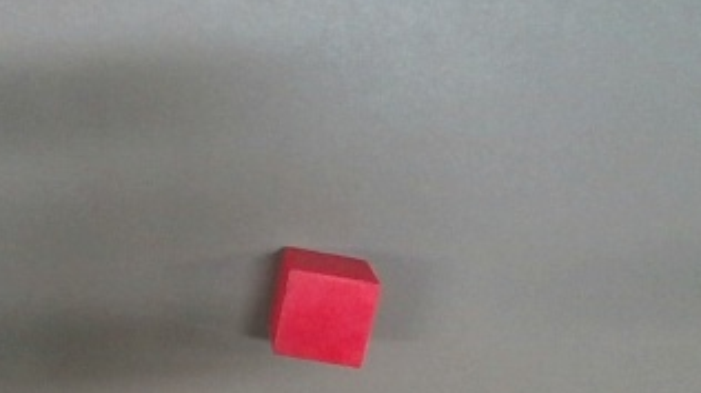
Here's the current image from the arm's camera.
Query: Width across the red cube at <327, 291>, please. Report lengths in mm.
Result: Somewhere near 39 millimeters.
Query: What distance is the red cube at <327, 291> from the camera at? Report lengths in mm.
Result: Roughly 325 millimeters from the viewpoint.
